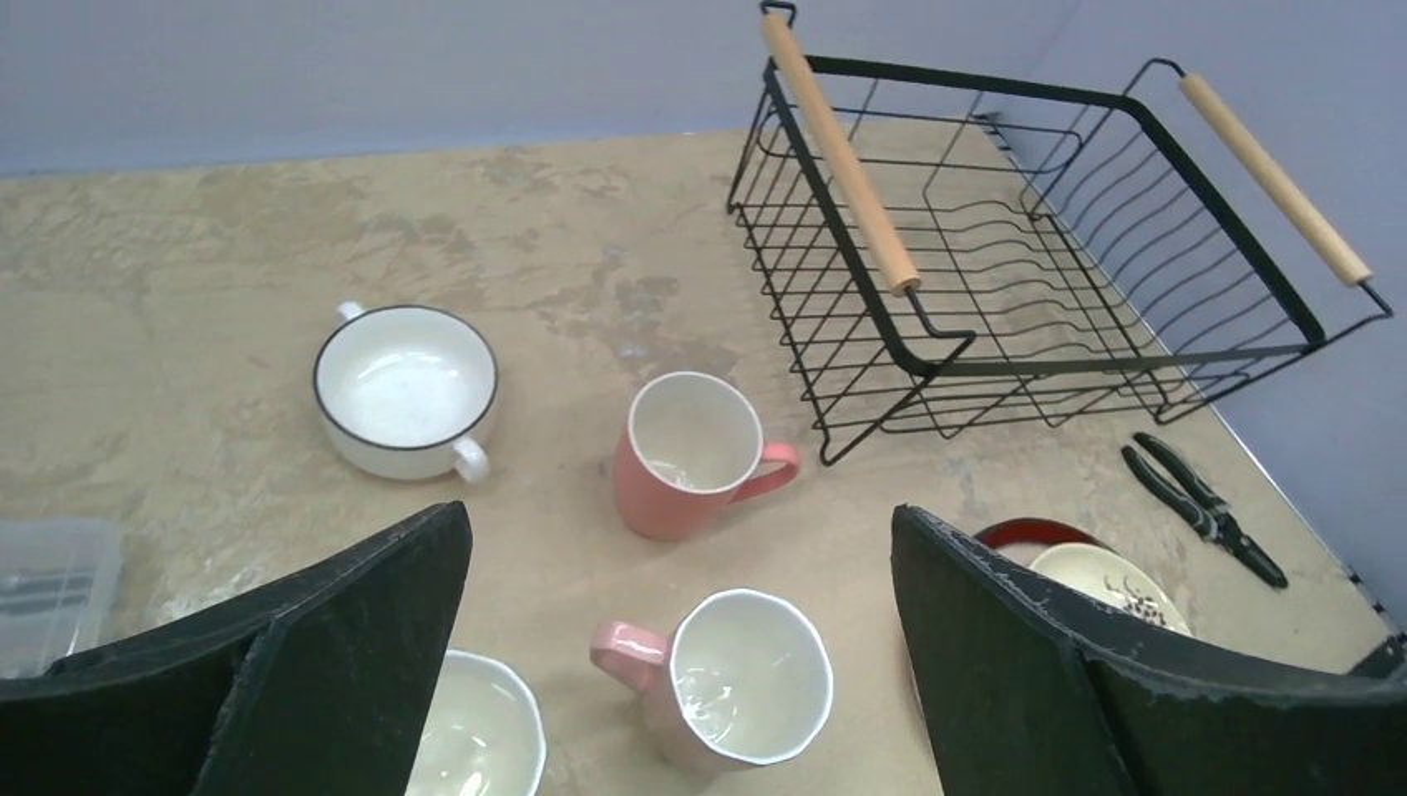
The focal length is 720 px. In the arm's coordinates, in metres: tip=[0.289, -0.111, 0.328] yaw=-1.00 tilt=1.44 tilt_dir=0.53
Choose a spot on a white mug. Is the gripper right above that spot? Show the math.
White mug: pixel (407, 365)
Spot straight below the gripper: (547, 751)
Offset right in the picture ≈ -0.124 m
Offset up in the picture ≈ 0.226 m
Picture right, in the arm's axes = (cos(yaw), sin(yaw)) = (cos(-1.00), sin(-1.00)) = (0.540, -0.841)
Picture up, in the arm's axes = (-sin(yaw), cos(yaw)) = (0.841, 0.540)
Move = offset right × picture right + offset up × picture up = -0.124 × (0.540, -0.841) + 0.226 × (0.841, 0.540) = (0.123, 0.226) m
New position = tip + move = (0.289, -0.111) + (0.123, 0.226) = (0.412, 0.115) m
Distance to move = √(0.123² + 0.226²) = 0.257 m
Lined up (within 0.02 m)? 0.257 ≥ 0.02, so no
